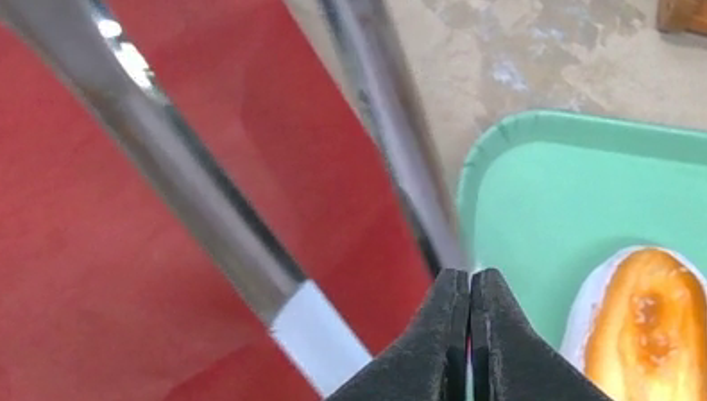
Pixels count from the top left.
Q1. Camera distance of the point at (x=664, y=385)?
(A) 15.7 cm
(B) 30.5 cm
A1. B

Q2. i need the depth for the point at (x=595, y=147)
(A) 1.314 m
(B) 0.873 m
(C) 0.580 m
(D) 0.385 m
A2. D

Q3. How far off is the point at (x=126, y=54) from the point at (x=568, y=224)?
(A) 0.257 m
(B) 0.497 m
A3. A

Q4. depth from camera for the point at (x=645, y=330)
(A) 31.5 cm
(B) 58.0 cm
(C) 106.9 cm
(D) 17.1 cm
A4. A

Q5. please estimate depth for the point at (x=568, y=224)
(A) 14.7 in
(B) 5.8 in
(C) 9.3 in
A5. A

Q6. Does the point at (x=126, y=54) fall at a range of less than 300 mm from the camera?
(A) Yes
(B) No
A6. A

